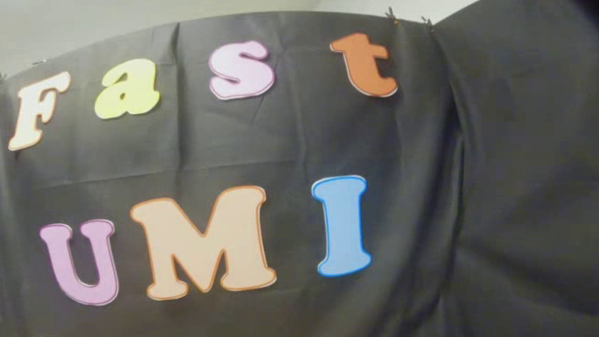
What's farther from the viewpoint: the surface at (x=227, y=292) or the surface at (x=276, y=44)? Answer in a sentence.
Of the surface at (x=227, y=292) and the surface at (x=276, y=44), the one sitting further away is the surface at (x=276, y=44).
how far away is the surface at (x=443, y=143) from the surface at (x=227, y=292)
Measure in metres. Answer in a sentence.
The estimated distance from the surface at (x=443, y=143) to the surface at (x=227, y=292) is 0.814 meters.
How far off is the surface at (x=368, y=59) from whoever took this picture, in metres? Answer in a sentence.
The surface at (x=368, y=59) sits 0.857 meters from the camera.
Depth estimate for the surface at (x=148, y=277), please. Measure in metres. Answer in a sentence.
The estimated depth of the surface at (x=148, y=277) from the camera is 0.658 meters.
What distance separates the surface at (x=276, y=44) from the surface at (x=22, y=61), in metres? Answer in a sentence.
Taking depth into account, the surface at (x=276, y=44) and the surface at (x=22, y=61) are 0.918 meters apart.
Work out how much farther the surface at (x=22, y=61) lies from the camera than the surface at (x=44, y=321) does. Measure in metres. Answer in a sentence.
The offset in depth of the surface at (x=22, y=61) relative to the surface at (x=44, y=321) is 0.105 meters.
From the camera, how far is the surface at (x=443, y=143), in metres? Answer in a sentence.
The surface at (x=443, y=143) lies at roughly 0.836 meters from the camera.
